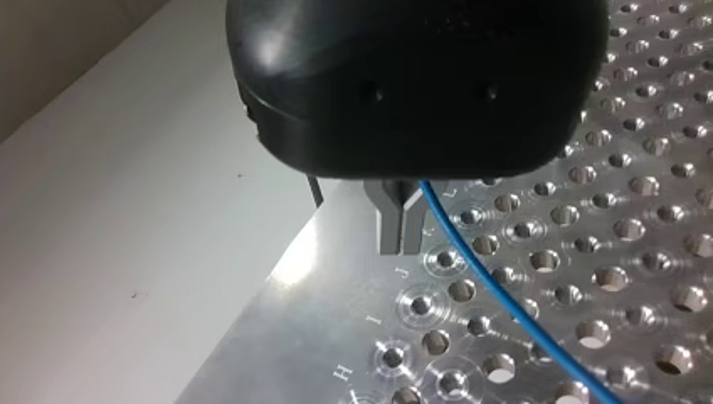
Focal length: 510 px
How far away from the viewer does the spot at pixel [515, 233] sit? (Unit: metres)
0.177 metres

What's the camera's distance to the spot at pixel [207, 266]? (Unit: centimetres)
120.3 centimetres

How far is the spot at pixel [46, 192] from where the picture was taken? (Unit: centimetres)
162.0 centimetres

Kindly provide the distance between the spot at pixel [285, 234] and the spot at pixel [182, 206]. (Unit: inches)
14.2 inches

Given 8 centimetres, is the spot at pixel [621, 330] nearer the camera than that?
no

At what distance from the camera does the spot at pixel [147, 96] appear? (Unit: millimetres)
1851 millimetres

